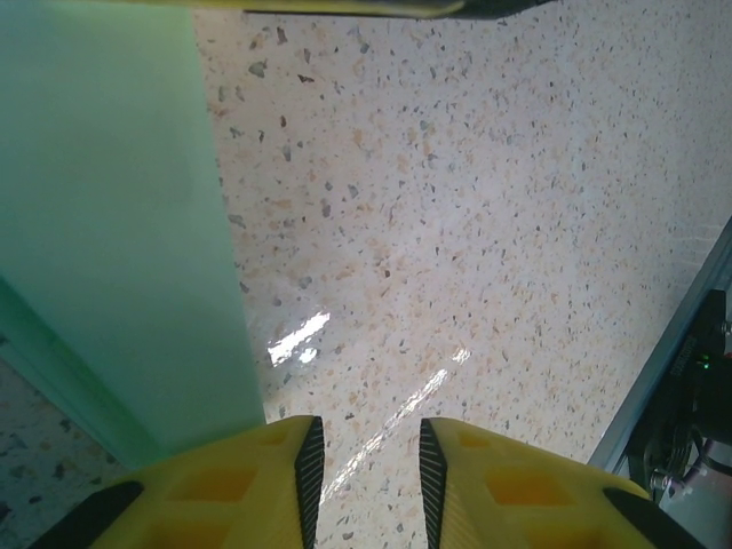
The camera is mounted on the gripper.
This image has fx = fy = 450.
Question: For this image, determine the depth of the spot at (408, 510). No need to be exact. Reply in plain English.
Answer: About 6 inches.

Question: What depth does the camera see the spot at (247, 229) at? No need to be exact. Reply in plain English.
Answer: 4 inches, roughly.

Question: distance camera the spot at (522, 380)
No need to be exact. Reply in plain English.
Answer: The camera is 7 inches from the spot at (522, 380).

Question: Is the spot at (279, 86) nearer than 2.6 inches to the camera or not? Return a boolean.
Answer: false

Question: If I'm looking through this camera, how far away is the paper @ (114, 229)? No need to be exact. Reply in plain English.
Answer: The paper @ (114, 229) sits about 3 inches away.

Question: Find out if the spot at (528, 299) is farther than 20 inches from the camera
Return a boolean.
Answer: false

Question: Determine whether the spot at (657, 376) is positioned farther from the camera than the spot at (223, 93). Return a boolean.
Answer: true

